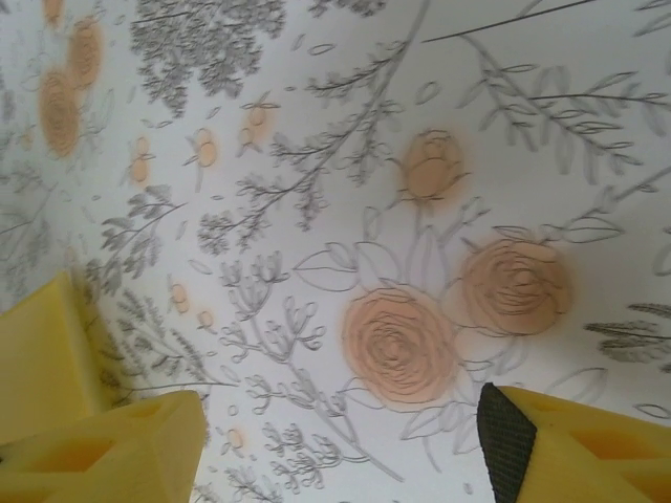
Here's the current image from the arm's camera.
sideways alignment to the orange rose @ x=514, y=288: 0.045 meters right.
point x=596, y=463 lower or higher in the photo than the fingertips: Lower.
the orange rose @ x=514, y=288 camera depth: 0.107 meters.
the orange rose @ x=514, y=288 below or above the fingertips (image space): Above.
